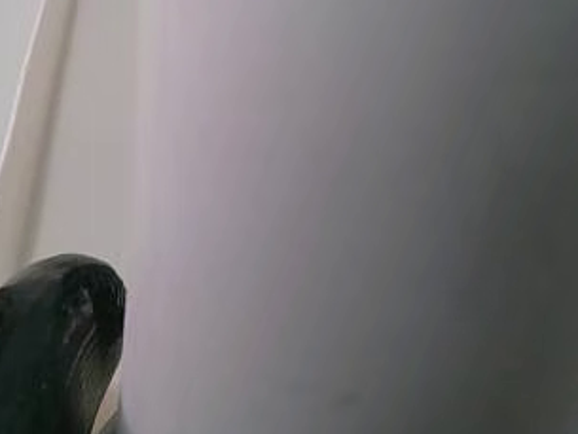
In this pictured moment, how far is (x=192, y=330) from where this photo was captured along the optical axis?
0.054 m

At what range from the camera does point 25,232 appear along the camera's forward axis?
0.479ft

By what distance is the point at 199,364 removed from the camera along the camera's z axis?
5.5 cm

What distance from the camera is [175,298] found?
0.178 ft

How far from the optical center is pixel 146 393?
60 millimetres
